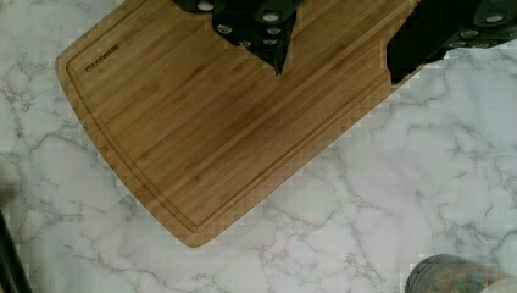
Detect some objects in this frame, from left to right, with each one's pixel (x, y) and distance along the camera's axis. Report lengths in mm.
- black plastic object: [12, 276], 359 mm
- wooden cutting board: [196, 126], 441 mm
- glass jar: [443, 272], 389 mm

